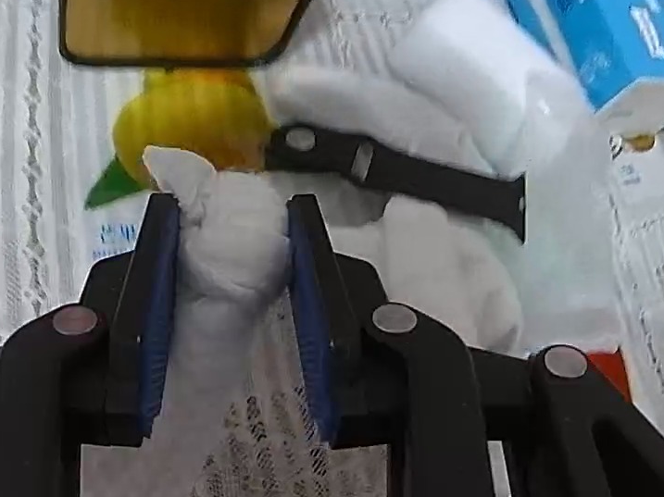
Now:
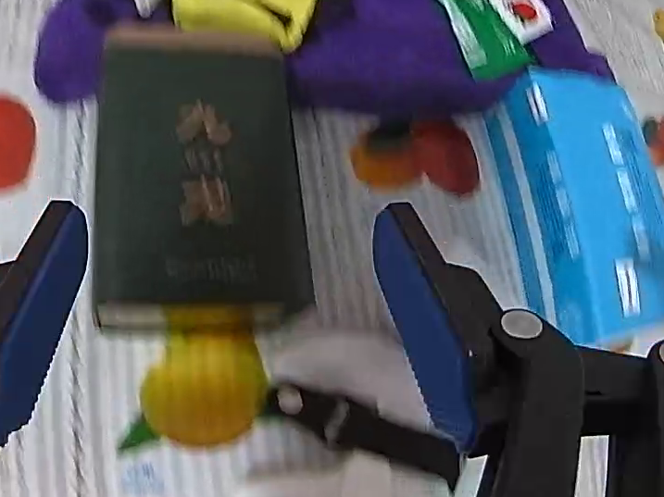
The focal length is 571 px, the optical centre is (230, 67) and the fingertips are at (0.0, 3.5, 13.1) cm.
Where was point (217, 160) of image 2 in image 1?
out of view
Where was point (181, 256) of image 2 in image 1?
out of view
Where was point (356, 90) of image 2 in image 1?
out of view
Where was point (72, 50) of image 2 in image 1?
out of view
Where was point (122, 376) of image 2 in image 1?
[92, 117]
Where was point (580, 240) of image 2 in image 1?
out of view
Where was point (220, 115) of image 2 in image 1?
out of view
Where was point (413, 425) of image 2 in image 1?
[456, 165]
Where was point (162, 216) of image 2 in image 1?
out of view
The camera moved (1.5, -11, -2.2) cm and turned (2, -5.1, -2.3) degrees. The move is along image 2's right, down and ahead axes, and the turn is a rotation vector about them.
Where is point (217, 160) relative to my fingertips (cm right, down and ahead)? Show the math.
In image 1: out of view, so can't triangulate
Depth ≈ 21.1 cm
Right of the camera = (x − centre x) × depth ÷ focal length = (217 − 230) × 21.1 ÷ 571 = -0.5 cm
Down from the camera = (y − centre y) × depth ÷ focal length = (160 − 67) × 21.1 ÷ 571 = 3.4 cm
From the fingertips = (right, down, depth) − fingertips = (-0.5, 3.4, 21.1) − (0.0, 3.5, 13.1) = (-0.5, -0.1, 8.0) cm
If I closed now, would that point be between the fingertips? no
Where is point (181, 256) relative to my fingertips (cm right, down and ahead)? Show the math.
In image 1: out of view, so can't triangulate
Depth ≈ 18.8 cm
Right of the camera ≈ -1.7 cm
Down from the camera ≈ 6.5 cm
From the fingertips = (right, down, depth) − fingertips = (-1.7, 6.5, 18.8) − (0.0, 3.5, 13.1) = (-1.7, 3.0, 5.7) cm
If I closed now, would that point be between the fingertips? no
